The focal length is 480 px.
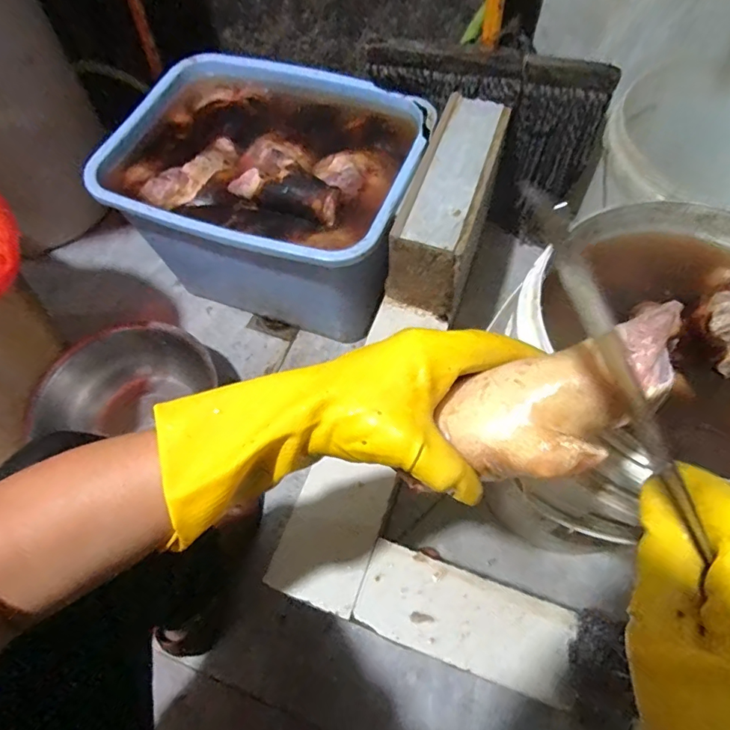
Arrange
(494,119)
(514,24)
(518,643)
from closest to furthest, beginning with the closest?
(518,643)
(494,119)
(514,24)

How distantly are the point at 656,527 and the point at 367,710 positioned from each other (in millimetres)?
636

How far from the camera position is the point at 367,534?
0.541 meters

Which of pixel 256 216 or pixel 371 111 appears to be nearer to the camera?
pixel 256 216

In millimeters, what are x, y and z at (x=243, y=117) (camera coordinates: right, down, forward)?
(-213, -434, 836)

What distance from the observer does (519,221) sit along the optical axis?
2.974ft

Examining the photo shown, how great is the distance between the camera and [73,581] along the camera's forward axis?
10.37 inches

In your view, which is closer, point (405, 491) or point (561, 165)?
point (405, 491)

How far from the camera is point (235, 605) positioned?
744 millimetres

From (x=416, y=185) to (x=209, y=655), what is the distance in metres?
0.747

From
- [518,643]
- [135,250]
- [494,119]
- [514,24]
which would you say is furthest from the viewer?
[135,250]

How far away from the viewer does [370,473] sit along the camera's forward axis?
1.867ft

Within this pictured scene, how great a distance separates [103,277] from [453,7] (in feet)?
2.926

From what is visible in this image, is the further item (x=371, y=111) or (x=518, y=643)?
(x=371, y=111)

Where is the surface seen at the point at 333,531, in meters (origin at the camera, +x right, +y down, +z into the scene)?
(-0.036, 0.189, 0.540)

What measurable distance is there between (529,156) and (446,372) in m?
0.694

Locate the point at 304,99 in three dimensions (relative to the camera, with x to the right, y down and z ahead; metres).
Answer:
(-0.108, -0.469, 0.842)

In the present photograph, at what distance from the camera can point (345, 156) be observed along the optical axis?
2.522 ft

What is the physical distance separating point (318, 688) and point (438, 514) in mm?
301

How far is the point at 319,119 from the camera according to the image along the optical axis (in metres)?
0.831

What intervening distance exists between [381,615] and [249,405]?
0.346 meters

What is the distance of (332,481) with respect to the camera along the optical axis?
0.567 meters

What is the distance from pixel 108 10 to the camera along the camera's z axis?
1053mm
